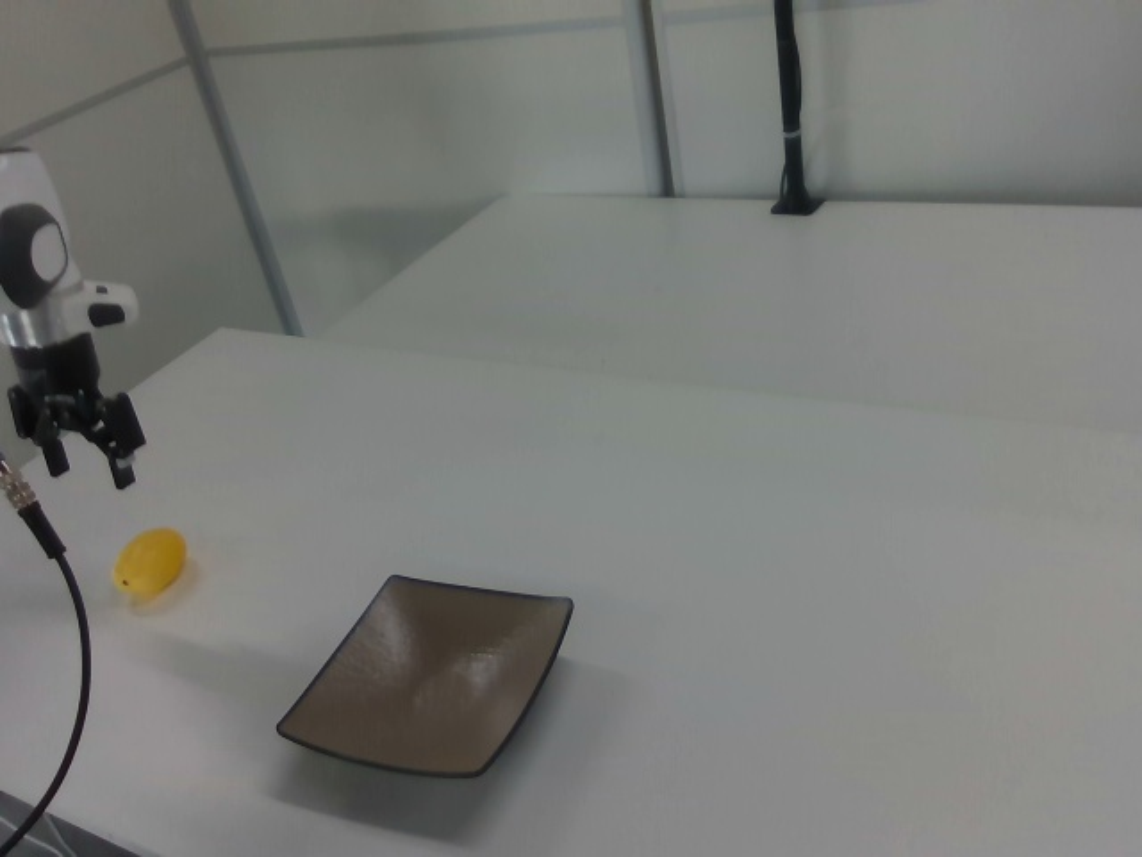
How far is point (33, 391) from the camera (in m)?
1.069
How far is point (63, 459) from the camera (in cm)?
116.9
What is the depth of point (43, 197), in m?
1.003
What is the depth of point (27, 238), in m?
0.932
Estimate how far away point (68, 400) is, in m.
1.095
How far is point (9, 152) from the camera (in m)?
0.979
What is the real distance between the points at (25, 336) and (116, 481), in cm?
17.5
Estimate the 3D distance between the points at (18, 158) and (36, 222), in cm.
7.5
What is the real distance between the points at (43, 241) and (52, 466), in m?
0.301
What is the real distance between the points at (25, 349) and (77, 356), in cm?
5.3
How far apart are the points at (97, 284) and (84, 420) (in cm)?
13.8
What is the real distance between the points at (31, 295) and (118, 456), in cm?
21.7
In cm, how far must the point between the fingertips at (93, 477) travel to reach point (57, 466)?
4.5
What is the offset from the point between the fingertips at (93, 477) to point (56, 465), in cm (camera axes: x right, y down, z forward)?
-4.3, -1.3, 0.7
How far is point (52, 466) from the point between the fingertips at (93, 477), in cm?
4.7
